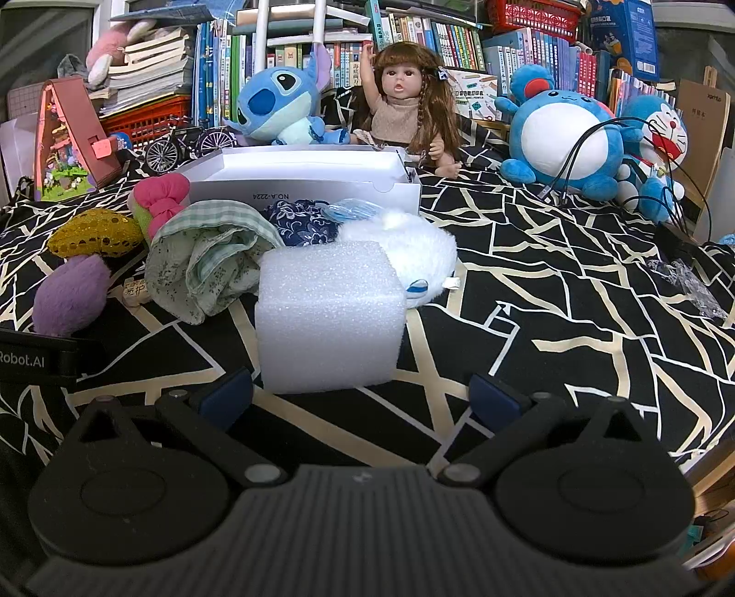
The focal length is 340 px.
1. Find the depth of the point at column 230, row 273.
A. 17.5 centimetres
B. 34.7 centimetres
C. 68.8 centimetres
A.
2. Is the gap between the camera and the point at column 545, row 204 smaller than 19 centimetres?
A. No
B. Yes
A.
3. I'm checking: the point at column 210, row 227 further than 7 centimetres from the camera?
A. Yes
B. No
A.
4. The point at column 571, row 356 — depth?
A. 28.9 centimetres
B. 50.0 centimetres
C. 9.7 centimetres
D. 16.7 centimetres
D.
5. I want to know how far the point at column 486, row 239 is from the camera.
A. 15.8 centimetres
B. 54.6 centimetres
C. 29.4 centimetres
C.
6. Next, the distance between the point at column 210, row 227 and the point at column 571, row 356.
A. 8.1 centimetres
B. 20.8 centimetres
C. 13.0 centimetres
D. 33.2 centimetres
B.
